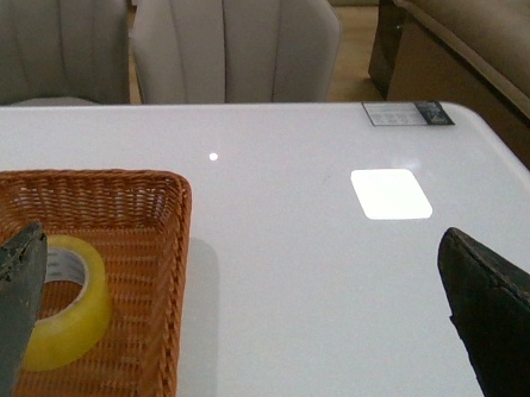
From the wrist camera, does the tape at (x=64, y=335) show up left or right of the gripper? left
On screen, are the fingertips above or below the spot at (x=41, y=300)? above
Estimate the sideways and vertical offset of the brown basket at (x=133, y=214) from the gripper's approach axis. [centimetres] 8.7 centimetres to the left; 27.3 centimetres down
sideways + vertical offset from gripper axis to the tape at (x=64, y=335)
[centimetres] 12.2 centimetres to the left; 26.7 centimetres down
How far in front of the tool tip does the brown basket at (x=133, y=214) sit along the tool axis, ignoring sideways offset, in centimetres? 33.7 centimetres
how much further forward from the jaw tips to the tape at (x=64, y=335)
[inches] 6.9 inches
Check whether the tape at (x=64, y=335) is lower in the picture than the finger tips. yes
